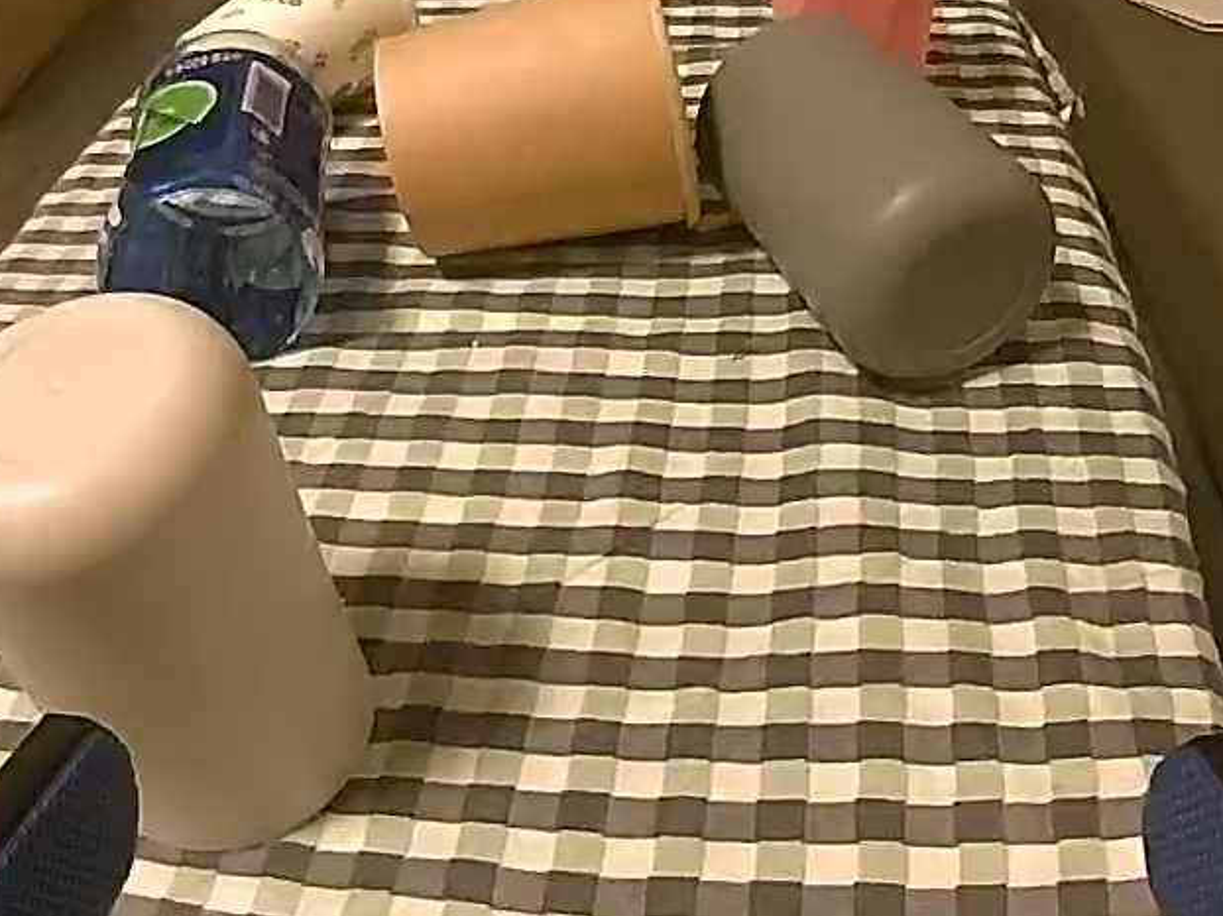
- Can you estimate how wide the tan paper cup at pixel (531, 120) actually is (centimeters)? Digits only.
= 8.8
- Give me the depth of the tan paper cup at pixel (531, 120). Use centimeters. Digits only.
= 34.4
